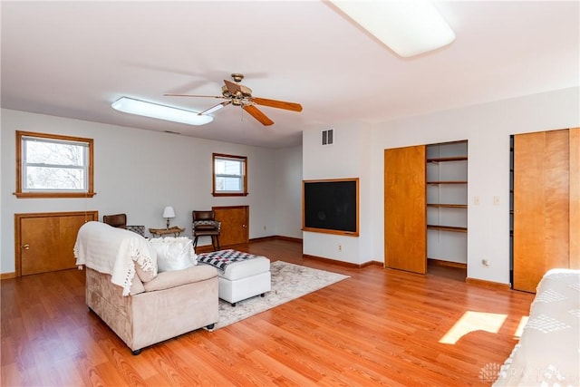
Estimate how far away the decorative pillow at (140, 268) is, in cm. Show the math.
Opposite edges: (150, 248), (150, 281)
Physical size: about 26.1 cm
Size in pixels = 281 - 248 = 33 px
Focal length: about 300 px
Distance = focal length * physical size / size in pixels = 300 * 26.1 / 33 = 237.3 cm
